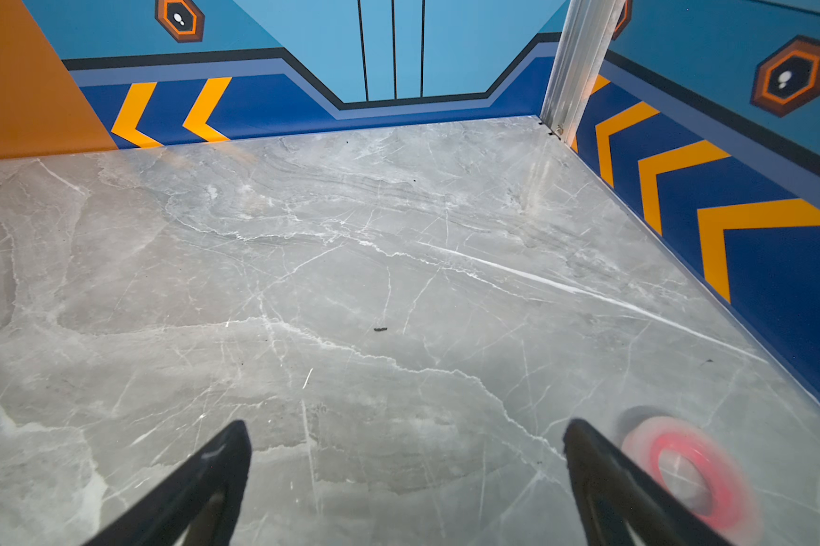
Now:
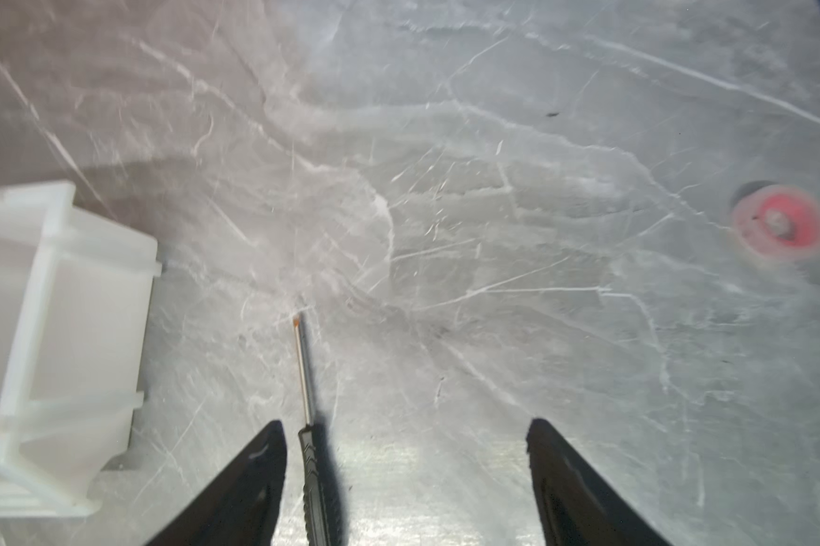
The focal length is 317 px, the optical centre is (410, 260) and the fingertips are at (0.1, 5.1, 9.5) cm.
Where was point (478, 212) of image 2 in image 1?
[254, 495]
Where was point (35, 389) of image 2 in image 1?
out of view
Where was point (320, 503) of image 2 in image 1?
out of view
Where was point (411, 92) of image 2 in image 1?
[212, 308]
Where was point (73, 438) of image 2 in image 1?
out of view
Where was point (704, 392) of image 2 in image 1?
out of view
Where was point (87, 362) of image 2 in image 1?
out of view
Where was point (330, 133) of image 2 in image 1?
[74, 368]
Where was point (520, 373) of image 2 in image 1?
out of view
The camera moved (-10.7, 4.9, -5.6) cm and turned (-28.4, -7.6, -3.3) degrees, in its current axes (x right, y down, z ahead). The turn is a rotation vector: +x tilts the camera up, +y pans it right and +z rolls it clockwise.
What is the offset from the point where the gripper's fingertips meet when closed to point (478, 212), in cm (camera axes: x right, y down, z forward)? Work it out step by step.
Match in image 1: (254, 495)
Lens distortion: small
Corrected for the turn = (254, 495) rotated by (28.4, 7.6, 3.3) degrees = (320, 294)
Parallax in x = 320 - 478 = -158 px
Pixels from centre = 320 - 410 = -90 px
Depth = (focal length * move right - pixels from centre * move ahead) / parallax = (317 * (-10.7) - (-90) * (-5.6)) / (-158) = (-3391.9 - 504) / (-158) = -3895.9 / (-158) = 24.7 cm
Right of the camera ≈ 5.3 cm
Down from the camera ≈ -3.5 cm
Offset = (right, down, depth) - fingertips = (5.3, -3.5, 24.7) - (0.1, 5.1, 9.5) = (5.2, -8.6, 15.2) cm
If I closed now, would that point be between the fingertips? no
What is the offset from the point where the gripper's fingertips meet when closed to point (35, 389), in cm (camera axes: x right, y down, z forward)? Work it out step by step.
Match in image 1: out of view, so can't triangulate
Depth by eye ≈ 16.4 cm
Right of the camera ≈ -19.5 cm
Down from the camera ≈ 6.3 cm
Offset = (right, down, depth) - fingertips = (-19.5, 6.3, 16.4) - (0.1, 5.1, 9.5) = (-19.6, 1.2, 6.9) cm
If I closed now, would that point be between the fingertips? no
